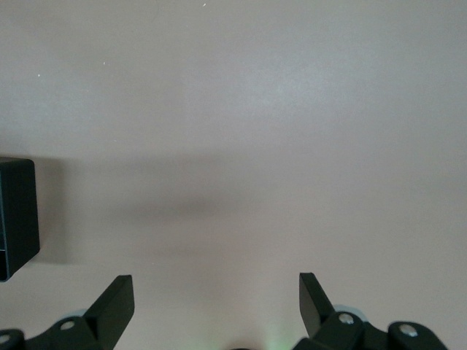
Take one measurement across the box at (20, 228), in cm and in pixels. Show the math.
True size ≈ 23.2 cm
Edges: (20, 158), (20, 267)
Size in pixels = 267 - 158 = 109 px
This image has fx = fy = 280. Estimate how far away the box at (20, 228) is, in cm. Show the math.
Depth = focal length · true size / size in pixels = 280 · 23.2 / 109 = 59.6 cm
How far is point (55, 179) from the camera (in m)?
0.626
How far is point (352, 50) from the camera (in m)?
0.549
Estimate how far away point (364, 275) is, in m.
0.649
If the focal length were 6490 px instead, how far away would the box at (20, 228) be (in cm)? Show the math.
Depth = focal length · true size / size in pixels = 6490 · 23.2 / 109 = 1381.4 cm
